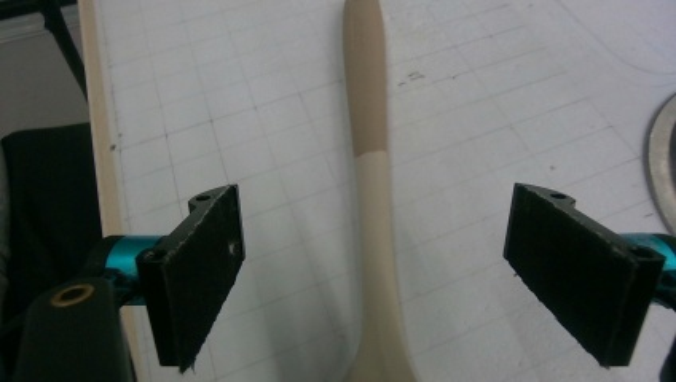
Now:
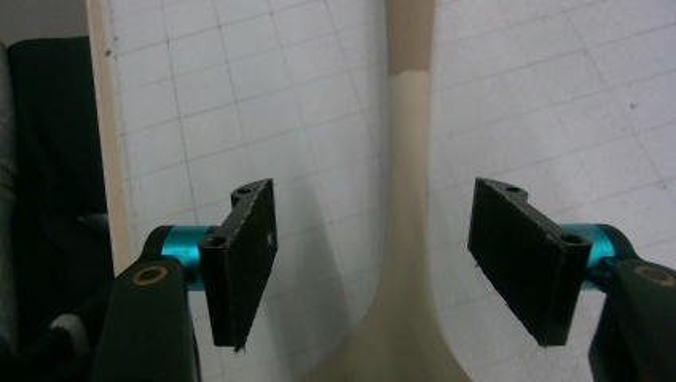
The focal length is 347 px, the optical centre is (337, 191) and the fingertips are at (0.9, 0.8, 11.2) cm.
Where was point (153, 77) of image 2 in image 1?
[154, 166]
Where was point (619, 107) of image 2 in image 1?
[542, 169]
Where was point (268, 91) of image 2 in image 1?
[256, 173]
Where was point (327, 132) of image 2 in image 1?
[309, 205]
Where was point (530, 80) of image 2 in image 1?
[471, 151]
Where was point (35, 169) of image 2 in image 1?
[27, 252]
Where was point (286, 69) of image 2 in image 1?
[270, 153]
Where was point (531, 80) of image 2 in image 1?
[472, 151]
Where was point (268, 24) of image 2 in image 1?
[253, 117]
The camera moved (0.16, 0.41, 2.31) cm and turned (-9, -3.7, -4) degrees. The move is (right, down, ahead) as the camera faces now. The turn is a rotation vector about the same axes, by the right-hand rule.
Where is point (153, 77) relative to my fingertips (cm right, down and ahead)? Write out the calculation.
Match in image 1: (154, 166)
Lens distortion: small
Without the rotation = (154, 166) rotated by (9, 3.7, 4) degrees = (181, 100)
Shift in x = 181 - 153 = 28 px
Pixels from centre = 181 - 337 = -156 px
Depth = (focal length * move right - pixels from centre * move ahead) / shift = (347 * 0.16 - (-156) * 2.31) / 28 = (55.52 - (-360.36)) / 28 = 415.88 / 28 = 14.9 cm
Right of the camera = (x - centre x) * depth / focal length = (153 - 337) * 14.9 / 347 = -7.9 cm
Down from the camera = (y - centre y) * depth / focal length = (77 - 191) * 14.9 / 347 = -4.9 cm
From the fingertips = (right, down, depth) - fingertips = (-7.9, -4.9, 14.9) - (0.9, 0.8, 11.2) = (-8.8, -5.7, 3.7) cm
Would the fingertips close on that exact spot? no
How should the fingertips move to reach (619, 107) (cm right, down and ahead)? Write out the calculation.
Match in image 1: (542, 169)
Lens distortion: small
Without the rotation = (542, 169) rotated by (9, 3.7, 4) degrees = (581, 127)
Shift in x = 581 - 619 = -38 px
Pixels from centre = 581 - 337 = 244 px
Depth = (focal length * move right - pixels from centre * move ahead) / shift = (347 * 0.16 - 244 * 2.31) / (-38) = (55.52 - 563.64) / (-38) = -508.12 / (-38) = 13.4 cm
Right of the camera = (x - centre x) * depth / focal length = (619 - 337) * 13.4 / 347 = 10.9 cm
Down from the camera = (y - centre y) * depth / focal length = (107 - 191) * 13.4 / 347 = -3.2 cm
From the fingertips = (right, down, depth) - fingertips = (10.9, -3.2, 13.4) - (0.9, 0.8, 11.2) = (10.0, -4.0, 2.2) cm
Would the fingertips close on that exact spot? no
